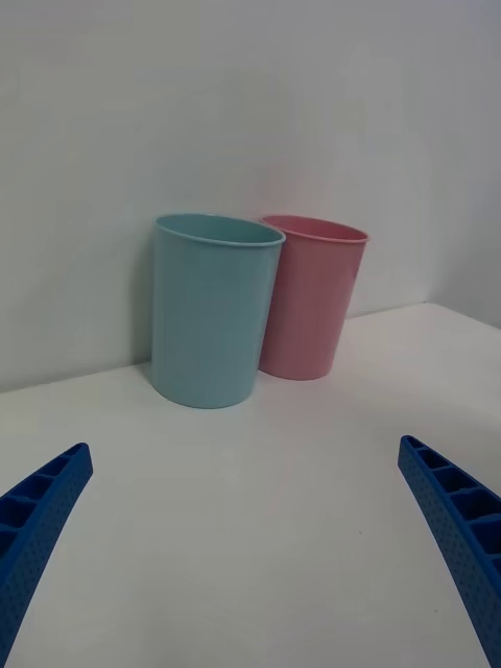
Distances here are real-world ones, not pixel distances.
- the point at 201,539 to the point at 236,348 dist: 22.6 cm.
- the point at 383,332 depth (from camera): 86.8 cm.
- viewer distance to the point at 236,348: 51.5 cm.
- distance camera to the point at 44,234: 47.2 cm.
- closest to lens, the point at 201,539 or the point at 181,281: The point at 201,539.
- measured depth of the point at 222,112: 53.5 cm.
- the point at 223,4 distance to camera: 48.0 cm.
- 3D dist the point at 222,112 to the point at 383,332: 54.3 cm.
